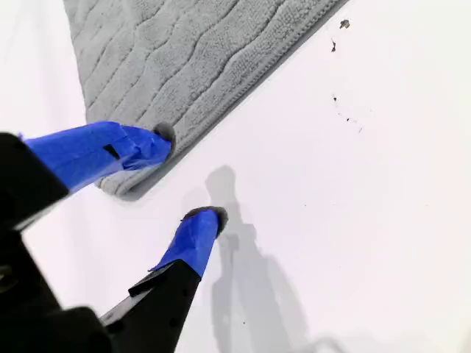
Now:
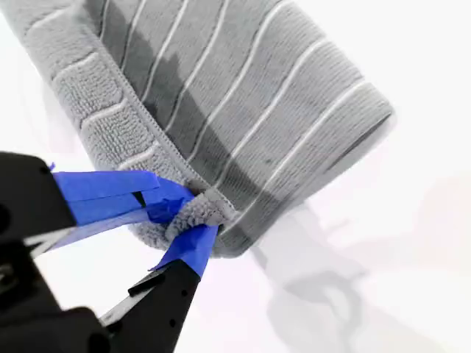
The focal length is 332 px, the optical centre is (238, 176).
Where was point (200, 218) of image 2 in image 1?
moved
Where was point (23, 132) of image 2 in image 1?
[24, 105]
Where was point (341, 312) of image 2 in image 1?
hidden
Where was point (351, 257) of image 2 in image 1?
hidden
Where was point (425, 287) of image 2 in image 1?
[206, 320]
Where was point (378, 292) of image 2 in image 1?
hidden
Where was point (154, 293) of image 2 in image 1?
on the gripper
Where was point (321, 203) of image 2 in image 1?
[162, 211]
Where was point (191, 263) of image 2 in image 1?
on the gripper
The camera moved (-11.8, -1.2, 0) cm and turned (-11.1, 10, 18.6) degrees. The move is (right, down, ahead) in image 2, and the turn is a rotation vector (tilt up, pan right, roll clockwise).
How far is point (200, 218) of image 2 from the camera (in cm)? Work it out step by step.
Match in image 1: it moved, so can't triangulate
Estimated depth ~ 12.1 cm
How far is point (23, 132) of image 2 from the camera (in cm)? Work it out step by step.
Match in image 1: (24, 105)
Lens distortion: small
Corrected for the turn = (24, 105) rotated by (11.1, -10, -18.6) degrees = (-108, 118)
Disparity in x = -108 - 23 = -131 px
Pixels from centre = -108 - 238 = -346 px
Depth = (focal length * move right - pixels from centre * move ahead) / disparity = (332 * (-11.8) - (-346) * 0) / (-131) = (-3917.6 - 0) / (-131) = -3917.6 / (-131) = 29.9 cm
